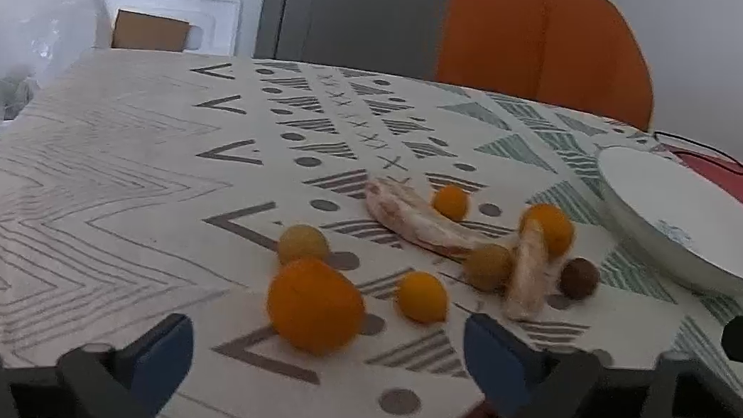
Prompt: how wide the small orange fruit at pixel (315,307) is? Answer in centimeters. Answer in JSON.
Response: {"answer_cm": 4.2}

